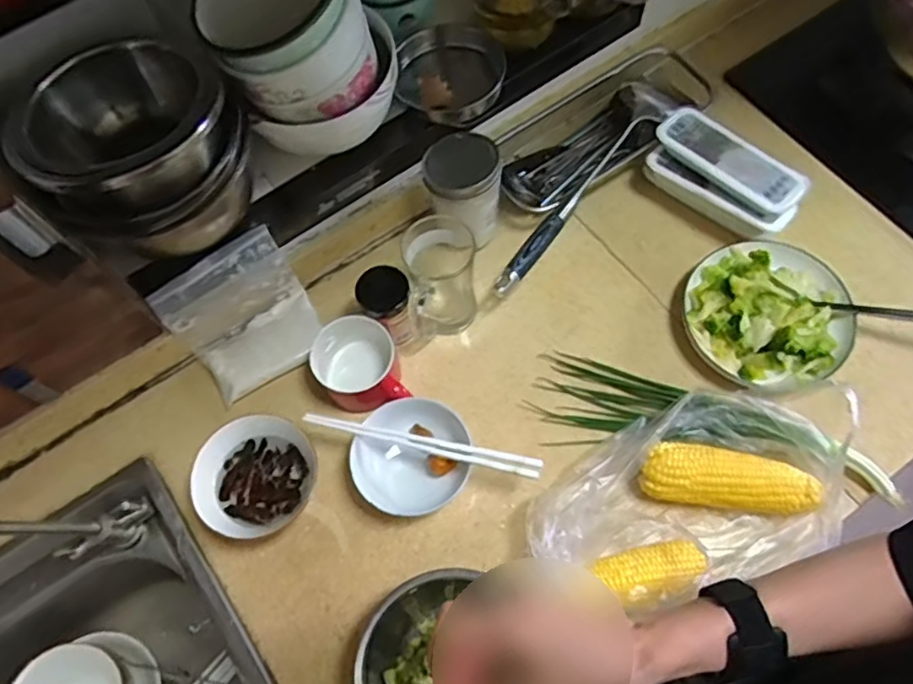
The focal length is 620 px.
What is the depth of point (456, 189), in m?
0.68
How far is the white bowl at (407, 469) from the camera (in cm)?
65.4
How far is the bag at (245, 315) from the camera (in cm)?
69.1
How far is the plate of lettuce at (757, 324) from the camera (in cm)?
69.3
